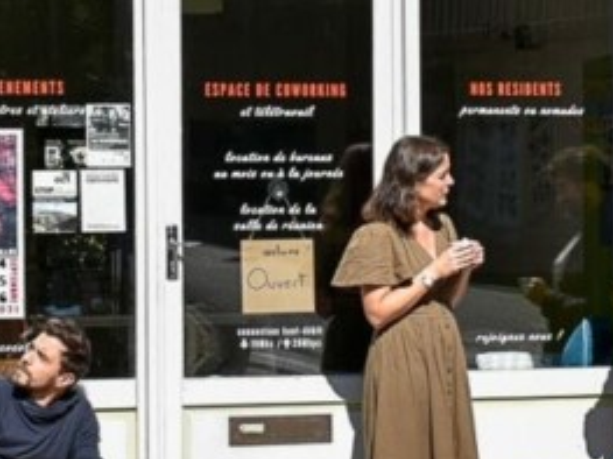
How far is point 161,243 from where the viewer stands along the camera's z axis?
26.4 feet

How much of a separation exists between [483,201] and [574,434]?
36.6 inches

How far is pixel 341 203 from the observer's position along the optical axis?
823 cm

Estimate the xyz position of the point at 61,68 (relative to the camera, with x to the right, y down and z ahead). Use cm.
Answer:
(-86, -56, 796)

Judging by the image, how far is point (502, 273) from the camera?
8.35 m

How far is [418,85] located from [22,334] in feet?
5.55

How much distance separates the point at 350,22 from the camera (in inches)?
325

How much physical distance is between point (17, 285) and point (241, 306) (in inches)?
32.1

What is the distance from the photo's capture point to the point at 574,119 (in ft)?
27.7

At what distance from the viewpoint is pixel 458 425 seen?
7.57 m

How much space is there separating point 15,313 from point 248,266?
85 cm

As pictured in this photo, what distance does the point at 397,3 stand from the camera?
27.1 feet

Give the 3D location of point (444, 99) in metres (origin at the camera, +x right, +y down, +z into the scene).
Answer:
(0.51, -0.48, 8.31)

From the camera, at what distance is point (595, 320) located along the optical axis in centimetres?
846

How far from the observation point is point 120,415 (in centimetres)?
803

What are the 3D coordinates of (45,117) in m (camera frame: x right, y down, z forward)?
(-0.91, -0.39, 7.95)

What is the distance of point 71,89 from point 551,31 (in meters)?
1.81

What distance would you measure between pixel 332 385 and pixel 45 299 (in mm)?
1084
